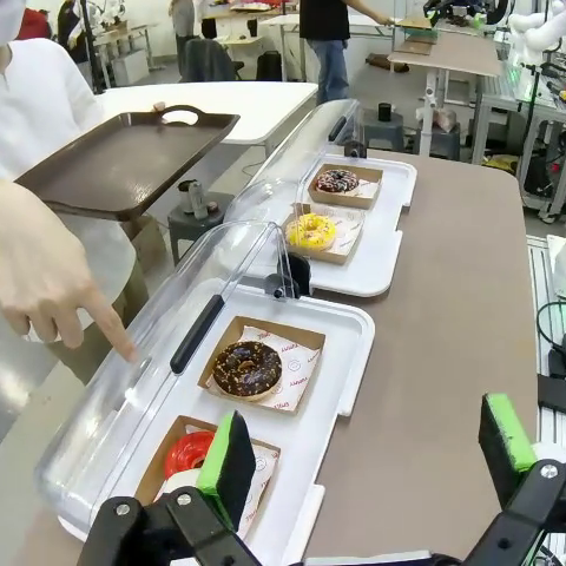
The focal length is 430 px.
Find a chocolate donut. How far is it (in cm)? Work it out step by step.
Pixel: (248, 368)
Edges: (214, 370), (281, 370)
Size in the image = 281 - 214 = 67 px
True size: about 9.1 cm
Distance from the camera = focal length * true size / size in the image = 430 * 9.1 / 67 = 58.4 cm
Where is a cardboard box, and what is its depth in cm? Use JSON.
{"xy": [363, 195], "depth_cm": 89.0}
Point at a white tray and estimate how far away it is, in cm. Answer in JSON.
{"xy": [276, 539], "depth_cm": 41.9}
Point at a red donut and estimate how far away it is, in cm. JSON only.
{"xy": [188, 454], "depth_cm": 46.0}
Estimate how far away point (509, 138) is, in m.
2.641
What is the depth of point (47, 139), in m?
0.567
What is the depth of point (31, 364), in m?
1.655
